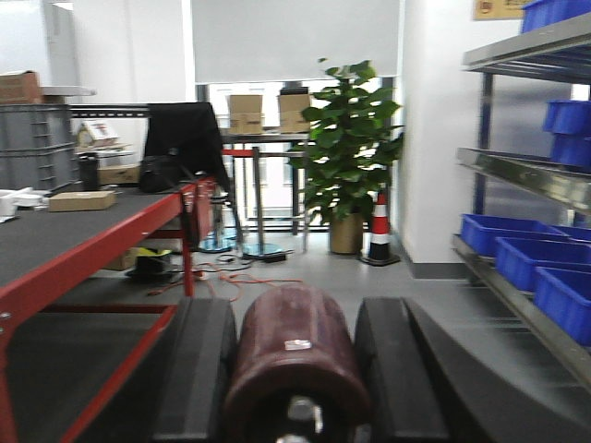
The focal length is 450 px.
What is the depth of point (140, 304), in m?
2.62
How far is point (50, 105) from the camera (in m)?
2.23
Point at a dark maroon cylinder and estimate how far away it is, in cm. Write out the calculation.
Position in the image: (295, 361)
Endpoints: (235, 363), (356, 363)
Apparent span = 356 - 235 = 121 px
True span: about 2.5 cm
Depth = focal length * true span / apparent span = 450 * 2.5 / 121 = 9.3 cm
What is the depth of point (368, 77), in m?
3.18
